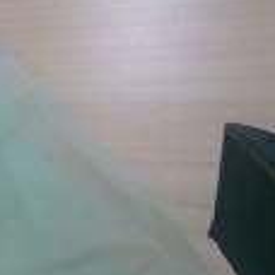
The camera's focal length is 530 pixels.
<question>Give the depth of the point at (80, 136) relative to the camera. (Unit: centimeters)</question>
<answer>Close to 21.0cm.</answer>
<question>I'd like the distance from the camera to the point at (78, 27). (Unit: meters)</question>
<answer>I'd say 0.265m.</answer>
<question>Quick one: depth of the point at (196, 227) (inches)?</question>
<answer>Maybe 7.0in.</answer>
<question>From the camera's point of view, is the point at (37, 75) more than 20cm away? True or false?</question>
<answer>True</answer>
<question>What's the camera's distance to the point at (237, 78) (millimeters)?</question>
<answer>The camera is 227mm from the point at (237, 78).</answer>
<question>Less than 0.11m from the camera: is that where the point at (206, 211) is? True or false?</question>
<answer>False</answer>
